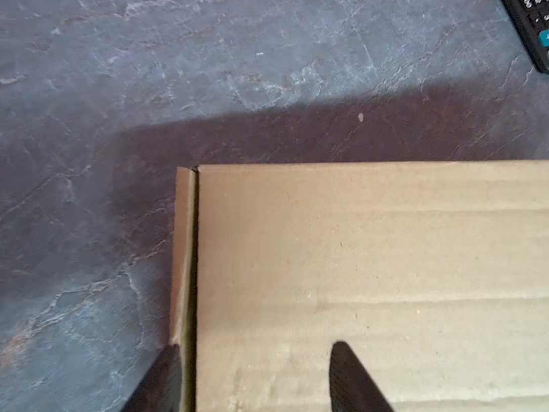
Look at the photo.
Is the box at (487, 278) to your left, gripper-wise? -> No
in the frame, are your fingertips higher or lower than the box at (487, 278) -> In the frame, the fingertips appear lower than the box at (487, 278).
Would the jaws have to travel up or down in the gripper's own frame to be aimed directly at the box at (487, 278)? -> Go down.
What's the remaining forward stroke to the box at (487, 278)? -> 6.2 cm from the fingertips.
